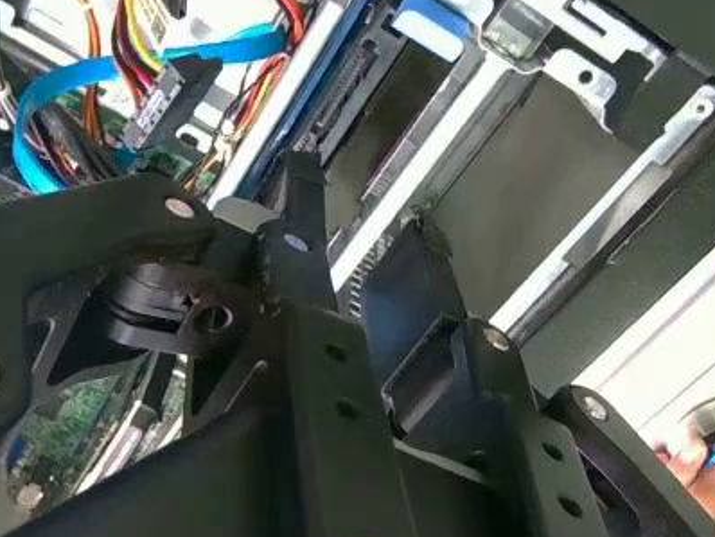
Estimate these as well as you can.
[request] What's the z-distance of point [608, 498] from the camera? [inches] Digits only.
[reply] 4.3
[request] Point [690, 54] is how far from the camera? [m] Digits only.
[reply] 0.149
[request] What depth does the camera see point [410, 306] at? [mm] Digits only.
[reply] 133
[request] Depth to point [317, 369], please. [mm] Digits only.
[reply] 85
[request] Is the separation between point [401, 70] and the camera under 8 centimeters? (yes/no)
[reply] No.
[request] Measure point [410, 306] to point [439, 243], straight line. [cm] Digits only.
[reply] 2.1
